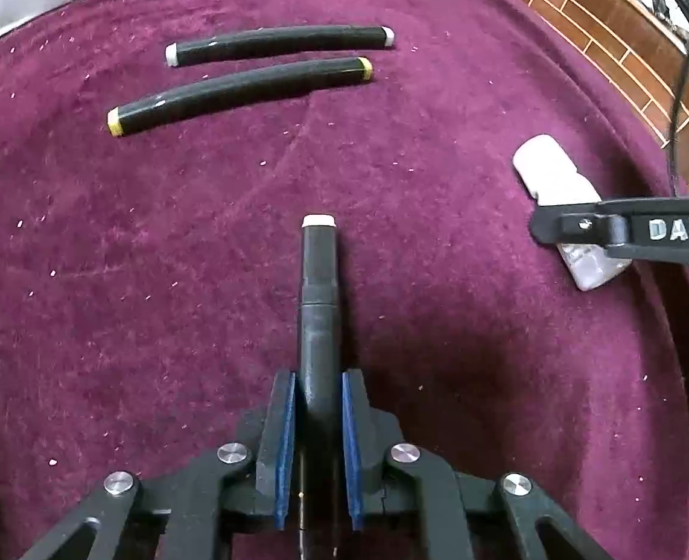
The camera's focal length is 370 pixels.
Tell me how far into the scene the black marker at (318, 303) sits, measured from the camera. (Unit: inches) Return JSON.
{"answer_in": 4.9}
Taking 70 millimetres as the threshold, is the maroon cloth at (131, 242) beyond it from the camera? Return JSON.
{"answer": true}
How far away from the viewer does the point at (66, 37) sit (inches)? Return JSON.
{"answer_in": 7.3}
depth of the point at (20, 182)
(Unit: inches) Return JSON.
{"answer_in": 5.3}
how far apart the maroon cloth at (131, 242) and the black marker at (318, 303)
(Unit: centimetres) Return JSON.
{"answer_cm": 8.4}
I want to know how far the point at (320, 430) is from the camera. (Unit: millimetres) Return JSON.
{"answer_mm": 107}
